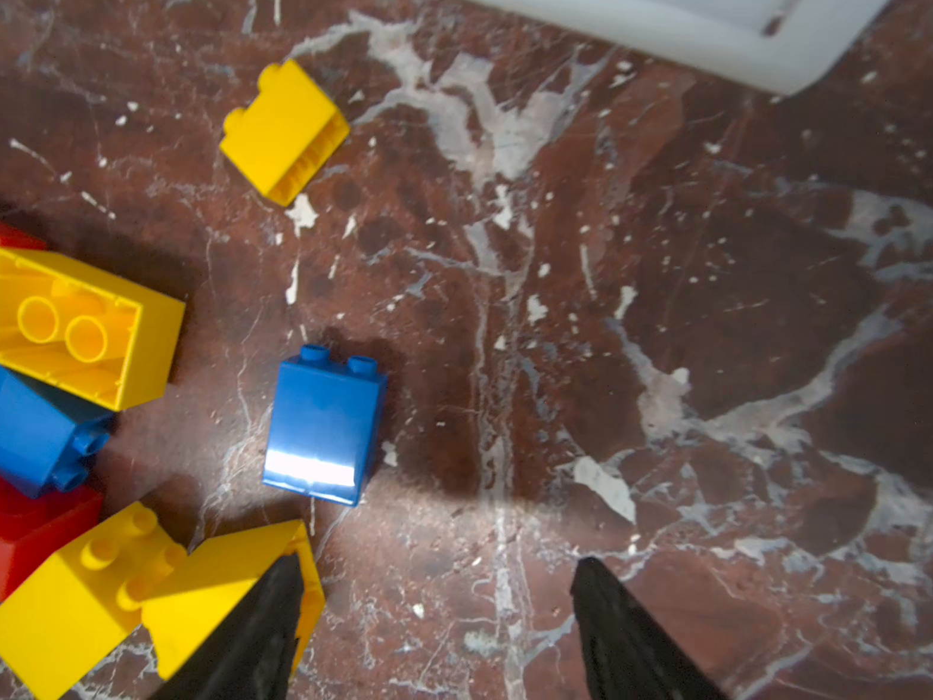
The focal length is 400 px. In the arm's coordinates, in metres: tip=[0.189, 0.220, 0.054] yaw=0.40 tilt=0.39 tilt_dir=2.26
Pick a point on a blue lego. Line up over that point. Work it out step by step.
Blue lego: pixel (329, 395)
Spot straight below the gripper: (443, 484)
Gap right in the image ≈ -0.034 m
Gap up in the image ≈ 0.033 m
Image right, in the arm's axes = (cos(yaw), sin(yaw)) = (cos(0.40), sin(0.40)) = (0.921, 0.389)
Image up, in the arm's axes = (-sin(yaw), cos(yaw)) = (-0.389, 0.921)
Move = gap right × image right + gap up × image up = -0.034 × (0.921, 0.389) + 0.033 × (-0.389, 0.921) = (-0.044, 0.017) m
Target = tip + move = (0.189, 0.220) + (-0.044, 0.017) = (0.145, 0.237) m
Distance to move = √((-0.044)² + 0.017²) = 0.047 m
Lined up already (within 0.02 m)? 0.047 ≥ 0.02, so no
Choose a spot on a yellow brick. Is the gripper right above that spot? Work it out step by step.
Yellow brick: pixel (71, 614)
Spot straight below the gripper: (443, 484)
Gap right in the image ≈ -0.111 m
Gap up in the image ≈ -0.028 m
Image right, in the arm's axes = (cos(yaw), sin(yaw)) = (cos(0.40), sin(0.40)) = (0.921, 0.389)
Image up, in the arm's axes = (-sin(yaw), cos(yaw)) = (-0.389, 0.921)
Move = gap right × image right + gap up × image up = -0.111 × (0.921, 0.389) + (-0.028) × (-0.389, 0.921) = (-0.091, -0.069) m
Target = tip + move = (0.189, 0.220) + (-0.091, -0.069) = (0.098, 0.151) m
Distance to move = √((-0.091)² + (-0.069)²) = 0.114 m
Lined up (within 0.02 m)? 0.114 ≥ 0.02, so no
